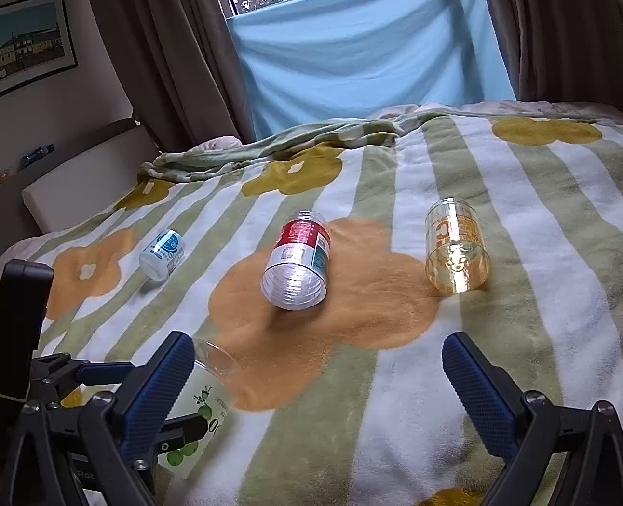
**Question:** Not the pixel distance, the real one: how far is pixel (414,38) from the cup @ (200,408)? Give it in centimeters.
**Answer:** 123.3 centimetres

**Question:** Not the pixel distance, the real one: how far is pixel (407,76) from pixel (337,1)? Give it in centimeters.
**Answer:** 41.8 centimetres

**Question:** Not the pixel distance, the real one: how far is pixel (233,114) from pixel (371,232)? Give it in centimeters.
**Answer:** 98.8 centimetres

